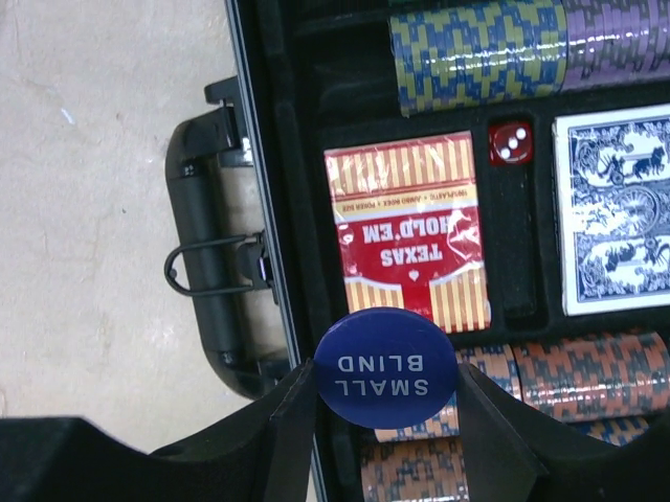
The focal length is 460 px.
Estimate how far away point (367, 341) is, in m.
0.141
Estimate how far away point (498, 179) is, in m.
0.219
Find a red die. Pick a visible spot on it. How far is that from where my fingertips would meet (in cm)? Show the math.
Where the fingertips would meet: at (388, 368), depth ≈ 14.6 cm
Red die: at (512, 149), depth ≈ 20.1 cm
Forward = object depth - fingertip depth = 20.1 - 14.6 = 5.5 cm
Right of the fingertips ≈ 5.4 cm
Down from the fingertips ≈ -8.4 cm
Total distance = sqrt(forward^2 + right^2 + down^2) = sqrt(5.5^2 + 5.4^2 + (-8.4)^2) = 11.4 cm
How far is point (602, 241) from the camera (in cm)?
20.6
